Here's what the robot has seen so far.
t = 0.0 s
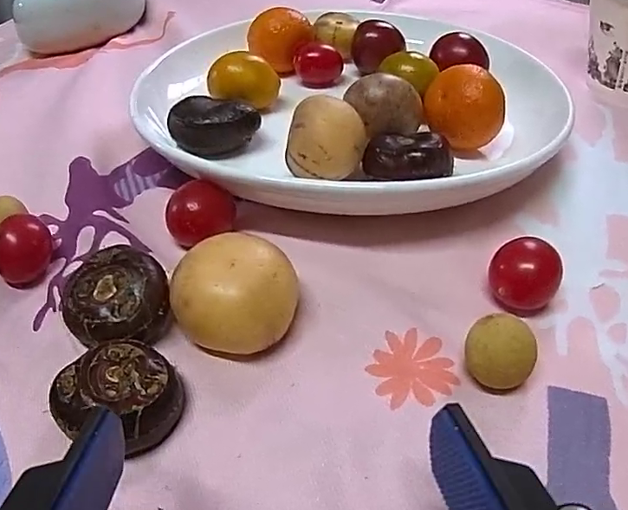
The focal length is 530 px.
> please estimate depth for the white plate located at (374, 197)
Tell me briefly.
20.5 cm or so.
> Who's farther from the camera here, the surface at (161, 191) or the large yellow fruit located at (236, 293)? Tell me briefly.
the surface at (161, 191)
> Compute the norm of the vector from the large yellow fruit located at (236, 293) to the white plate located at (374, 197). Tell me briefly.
Around 6.7 cm.
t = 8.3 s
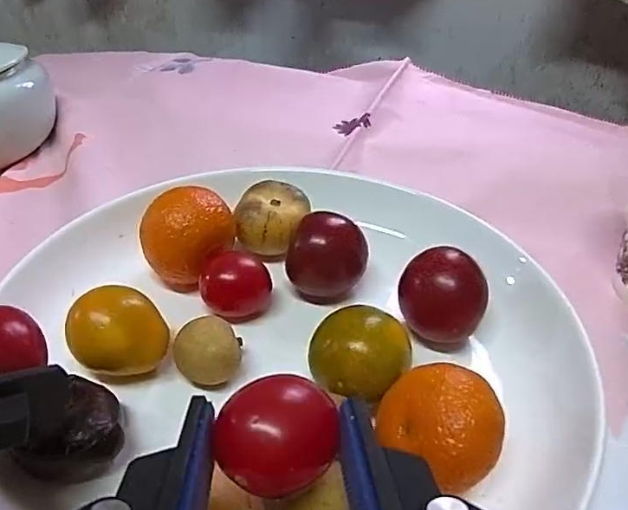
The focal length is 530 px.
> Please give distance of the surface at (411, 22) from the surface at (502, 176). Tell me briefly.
Somewhere around 61.4 cm.
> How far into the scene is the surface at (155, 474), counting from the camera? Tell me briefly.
Roughly 8.5 cm from the viewpoint.
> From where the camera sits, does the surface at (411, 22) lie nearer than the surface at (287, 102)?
No
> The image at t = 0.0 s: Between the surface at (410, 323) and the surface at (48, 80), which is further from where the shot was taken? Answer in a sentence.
The surface at (48, 80) is farther.
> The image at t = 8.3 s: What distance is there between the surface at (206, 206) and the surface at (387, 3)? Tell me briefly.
74.8 cm or so.
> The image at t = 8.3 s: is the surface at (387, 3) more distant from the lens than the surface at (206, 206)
Yes
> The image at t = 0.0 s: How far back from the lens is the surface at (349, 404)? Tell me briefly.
Around 17.1 cm.
